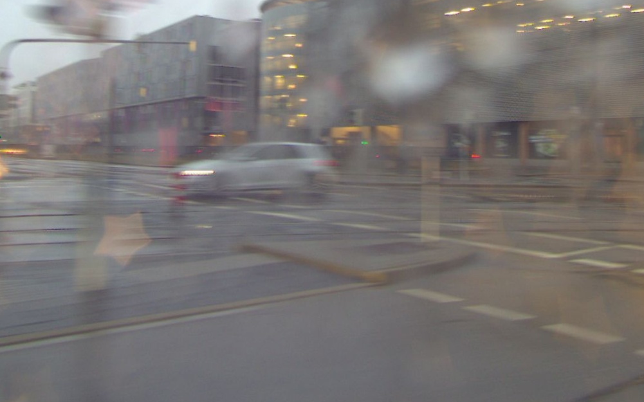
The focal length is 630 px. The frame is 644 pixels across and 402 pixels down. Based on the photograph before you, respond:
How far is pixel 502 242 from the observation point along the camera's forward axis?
363 inches

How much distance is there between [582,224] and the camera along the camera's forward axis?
38.0 ft

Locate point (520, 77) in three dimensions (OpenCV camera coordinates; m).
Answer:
(20.32, -12.41, 67.41)

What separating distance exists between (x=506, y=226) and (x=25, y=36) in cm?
1978

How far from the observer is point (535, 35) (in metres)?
65.4

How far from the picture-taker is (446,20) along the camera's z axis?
2924 inches

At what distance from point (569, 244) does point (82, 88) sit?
674cm

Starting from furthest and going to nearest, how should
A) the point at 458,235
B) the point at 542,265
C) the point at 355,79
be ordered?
the point at 355,79
the point at 458,235
the point at 542,265

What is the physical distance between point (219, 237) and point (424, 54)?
69065 millimetres

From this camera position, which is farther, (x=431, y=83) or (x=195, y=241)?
(x=431, y=83)

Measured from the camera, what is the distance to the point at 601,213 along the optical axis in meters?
13.4

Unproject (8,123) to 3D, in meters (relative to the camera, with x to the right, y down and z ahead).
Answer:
(-12.05, -2.82, 23.07)

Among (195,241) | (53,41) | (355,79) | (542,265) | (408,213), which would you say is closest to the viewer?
(53,41)

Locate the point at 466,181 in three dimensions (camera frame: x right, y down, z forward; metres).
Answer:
(5.11, -0.73, 23.57)

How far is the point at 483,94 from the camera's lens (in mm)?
71199

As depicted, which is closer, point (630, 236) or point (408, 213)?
point (630, 236)

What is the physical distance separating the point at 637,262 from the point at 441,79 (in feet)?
227

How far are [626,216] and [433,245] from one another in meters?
6.86

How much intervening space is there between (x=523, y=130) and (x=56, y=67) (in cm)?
6667

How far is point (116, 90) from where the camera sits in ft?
18.6

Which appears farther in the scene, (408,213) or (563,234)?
(408,213)

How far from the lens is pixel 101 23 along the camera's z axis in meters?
5.54

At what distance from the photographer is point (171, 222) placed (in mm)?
11639
